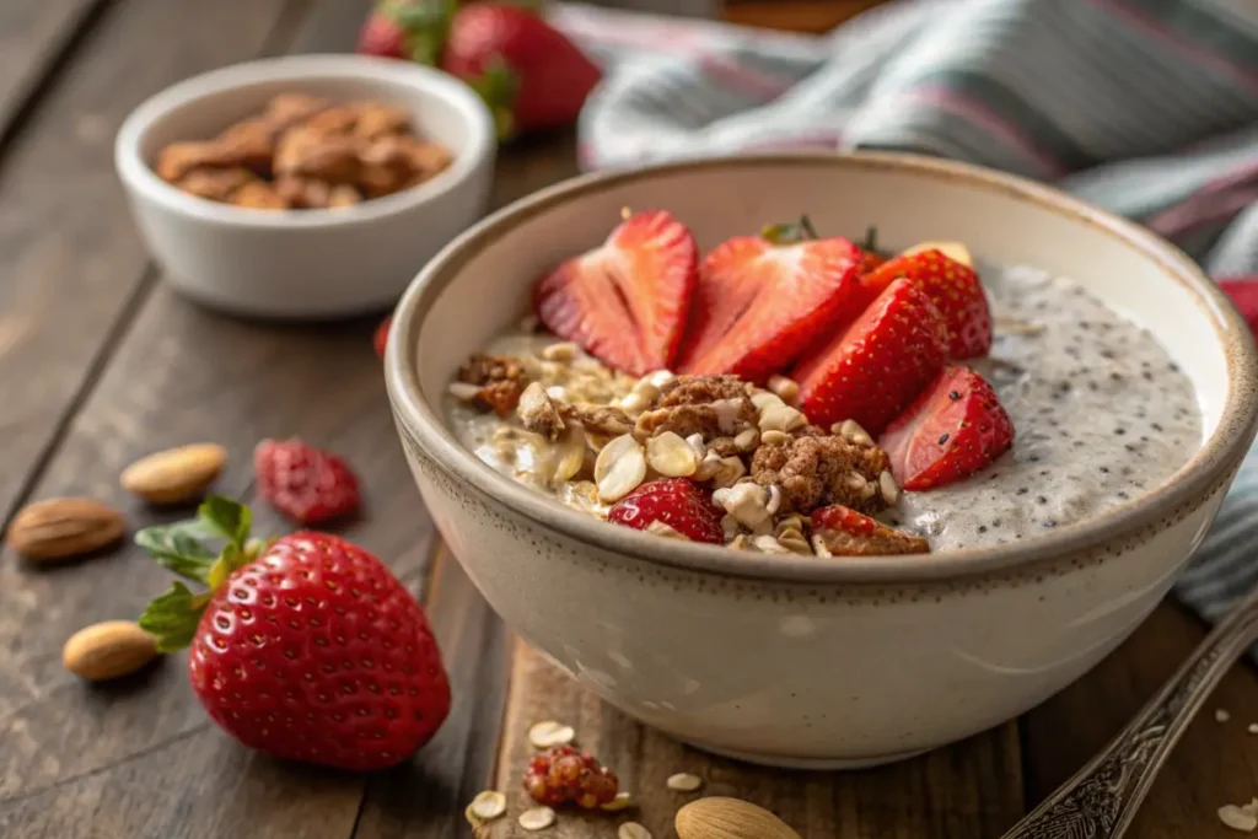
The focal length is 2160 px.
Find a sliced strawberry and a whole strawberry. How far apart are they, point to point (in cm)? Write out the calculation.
Sliced strawberry: pixel (767, 301), depth ≈ 37.2 cm
Whole strawberry: pixel (300, 641), depth ≈ 34.1 cm
Gap across the image ≈ 9.4 cm
Depth gap = 37.2 - 34.1 = 3.1 cm
Total distance = sqrt(gap across the image^2 + depth gap^2) = sqrt(9.4^2 + 3.1^2) = 9.9 cm
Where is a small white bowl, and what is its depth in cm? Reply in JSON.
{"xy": [304, 237], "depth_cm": 45.5}
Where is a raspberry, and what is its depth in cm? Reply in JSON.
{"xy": [305, 480], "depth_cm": 40.8}
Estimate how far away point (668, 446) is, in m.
0.34
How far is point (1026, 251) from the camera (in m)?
0.40
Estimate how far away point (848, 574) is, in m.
0.30
